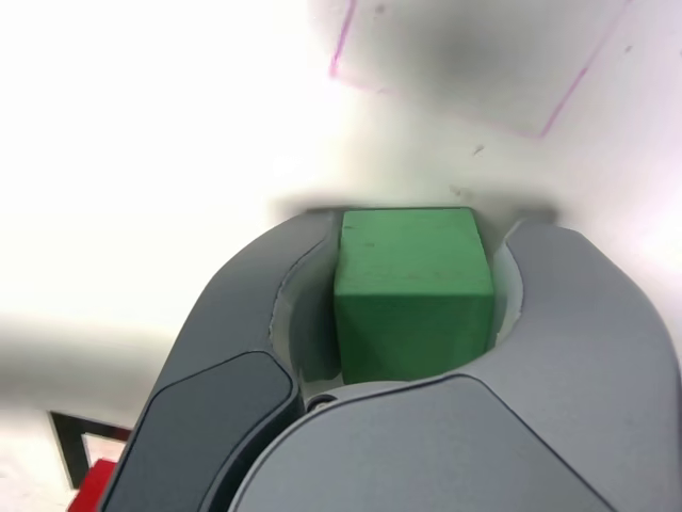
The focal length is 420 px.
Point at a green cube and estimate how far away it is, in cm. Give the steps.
Pixel: (412, 285)
Edge pixels: (334, 297), (493, 293)
Size in the image = √((493 - 334)² + (297 - 293)²) = 159 px
Real size ≈ 3.8 cm
Depth = focal length × real size / size in the image = 420 × 3.8 / 159 = 10.0 cm
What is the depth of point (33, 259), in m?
0.168
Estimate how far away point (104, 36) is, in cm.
11.5
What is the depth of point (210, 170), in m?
0.136
